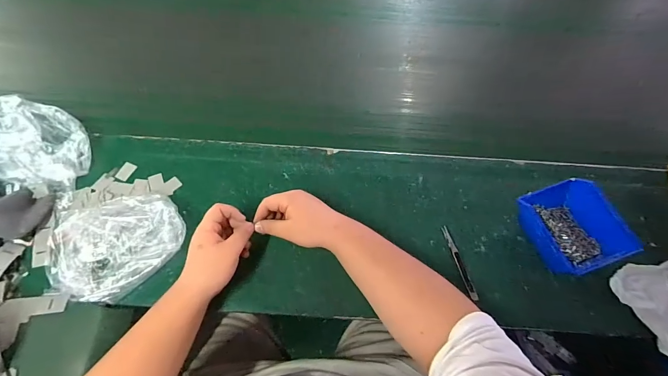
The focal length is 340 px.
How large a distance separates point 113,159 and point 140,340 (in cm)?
33.9

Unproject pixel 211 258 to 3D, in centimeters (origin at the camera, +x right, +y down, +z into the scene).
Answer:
(-16.2, 9.4, 44.2)

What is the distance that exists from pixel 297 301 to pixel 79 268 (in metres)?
0.319

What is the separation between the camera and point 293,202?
0.481 m

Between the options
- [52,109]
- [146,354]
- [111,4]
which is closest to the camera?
[146,354]

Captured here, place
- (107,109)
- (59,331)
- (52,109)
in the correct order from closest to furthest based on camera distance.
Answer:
(59,331)
(52,109)
(107,109)

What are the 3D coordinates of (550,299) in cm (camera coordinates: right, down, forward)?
(41.6, 21.6, 65.9)

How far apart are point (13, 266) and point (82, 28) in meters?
0.956

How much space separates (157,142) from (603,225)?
742mm

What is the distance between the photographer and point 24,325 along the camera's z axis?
0.456 m

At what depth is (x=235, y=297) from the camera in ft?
1.634

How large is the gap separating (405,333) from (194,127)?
50.13 inches

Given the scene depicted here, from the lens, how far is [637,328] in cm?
51.3

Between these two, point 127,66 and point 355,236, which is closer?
point 355,236

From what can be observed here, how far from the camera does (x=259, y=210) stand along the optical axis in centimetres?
49.7

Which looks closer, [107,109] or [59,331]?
[59,331]

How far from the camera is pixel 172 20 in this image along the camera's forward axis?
1.232m

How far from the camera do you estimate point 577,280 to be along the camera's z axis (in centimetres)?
56.7

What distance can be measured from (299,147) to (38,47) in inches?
41.33

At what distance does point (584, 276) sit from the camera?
0.549m

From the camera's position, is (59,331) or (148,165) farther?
(148,165)

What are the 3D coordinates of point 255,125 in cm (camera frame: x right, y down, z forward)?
(-34.6, -26.9, 147.7)

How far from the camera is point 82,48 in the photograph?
113.9 cm
